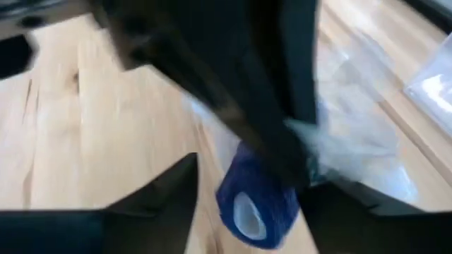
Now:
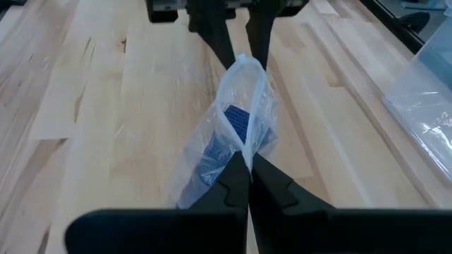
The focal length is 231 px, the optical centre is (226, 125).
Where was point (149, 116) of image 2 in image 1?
[124, 181]
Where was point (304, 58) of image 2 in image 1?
hidden
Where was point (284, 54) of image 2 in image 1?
hidden
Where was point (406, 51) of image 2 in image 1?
[416, 18]
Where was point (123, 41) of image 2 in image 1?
[75, 77]
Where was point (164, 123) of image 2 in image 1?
hidden
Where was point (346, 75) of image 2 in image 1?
[354, 65]
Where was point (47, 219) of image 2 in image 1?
out of view
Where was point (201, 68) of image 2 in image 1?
[179, 94]
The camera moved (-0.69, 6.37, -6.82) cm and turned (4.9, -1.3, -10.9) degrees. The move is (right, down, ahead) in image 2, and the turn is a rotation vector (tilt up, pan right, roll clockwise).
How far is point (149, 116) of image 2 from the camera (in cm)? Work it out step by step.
Match in image 1: (124, 181)
Lens distortion: small
Corrected for the turn = (124, 181) rotated by (-4.9, 1.3, 10.9) degrees = (117, 181)
Parallax in y = 181 − 116 = 65 px
Pixels from centre = 181 − 125 = 56 px
Depth = (focal length × move down − pixels from centre × move ahead) / parallax = (231 × 6.37 − 56 × (-6.82)) / 65 = (1471.47 − (-381.92)) / 65 = 1853.39 / 65 = 28.5 cm
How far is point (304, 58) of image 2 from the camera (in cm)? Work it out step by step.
Match in image 1: hidden, so can't triangulate
Estimated depth ≈ 39.4 cm
